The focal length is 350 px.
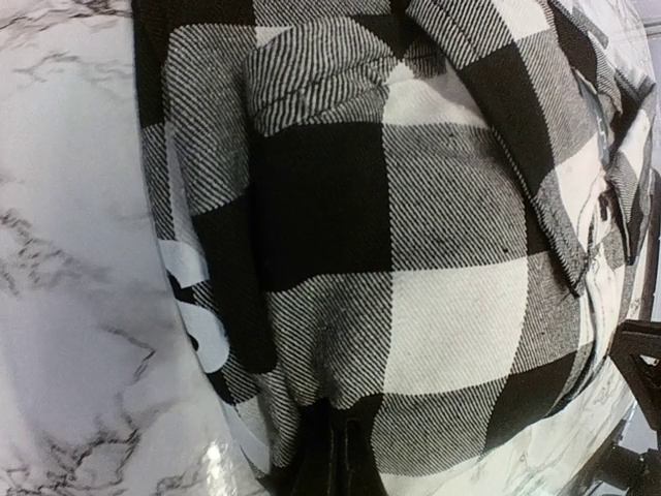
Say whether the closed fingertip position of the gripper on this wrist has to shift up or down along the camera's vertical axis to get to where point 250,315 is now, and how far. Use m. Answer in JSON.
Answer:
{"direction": "up", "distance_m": 0.038}

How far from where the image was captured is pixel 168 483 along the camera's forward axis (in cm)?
8.7

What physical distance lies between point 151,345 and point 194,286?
0.073 ft

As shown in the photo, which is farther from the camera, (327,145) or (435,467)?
(435,467)

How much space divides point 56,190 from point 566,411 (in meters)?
0.34

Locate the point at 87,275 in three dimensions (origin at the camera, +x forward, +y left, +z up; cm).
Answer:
(7.4, 6.4, -0.5)

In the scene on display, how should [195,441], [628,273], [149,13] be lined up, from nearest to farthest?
[149,13] → [195,441] → [628,273]

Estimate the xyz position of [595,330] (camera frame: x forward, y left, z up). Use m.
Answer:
(0.104, -0.097, -0.028)

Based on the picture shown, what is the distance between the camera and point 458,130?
0.258 feet

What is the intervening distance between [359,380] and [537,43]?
105 millimetres

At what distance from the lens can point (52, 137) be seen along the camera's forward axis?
6.5cm

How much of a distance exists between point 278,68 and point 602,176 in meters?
0.12

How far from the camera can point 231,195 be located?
78 mm

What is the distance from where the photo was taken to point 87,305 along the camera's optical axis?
2.92 inches

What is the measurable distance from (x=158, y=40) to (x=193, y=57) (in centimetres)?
1.3

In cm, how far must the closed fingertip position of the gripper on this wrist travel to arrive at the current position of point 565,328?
7.9

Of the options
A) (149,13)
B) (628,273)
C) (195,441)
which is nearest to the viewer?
(149,13)

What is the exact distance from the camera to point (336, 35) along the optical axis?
7.2cm

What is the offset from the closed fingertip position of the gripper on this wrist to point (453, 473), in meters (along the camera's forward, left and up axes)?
(0.063, -0.062, -0.065)

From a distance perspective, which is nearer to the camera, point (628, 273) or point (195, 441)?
point (195, 441)

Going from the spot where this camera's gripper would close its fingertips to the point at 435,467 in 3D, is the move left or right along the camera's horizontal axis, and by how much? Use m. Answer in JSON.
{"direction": "right", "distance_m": 0.031}

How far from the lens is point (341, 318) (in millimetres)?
80

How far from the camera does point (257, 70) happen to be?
0.07 metres

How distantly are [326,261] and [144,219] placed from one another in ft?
0.16

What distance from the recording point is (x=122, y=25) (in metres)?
0.07

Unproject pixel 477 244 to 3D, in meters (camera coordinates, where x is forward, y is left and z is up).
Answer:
(0.079, -0.034, 0.003)

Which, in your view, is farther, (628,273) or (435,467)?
(628,273)
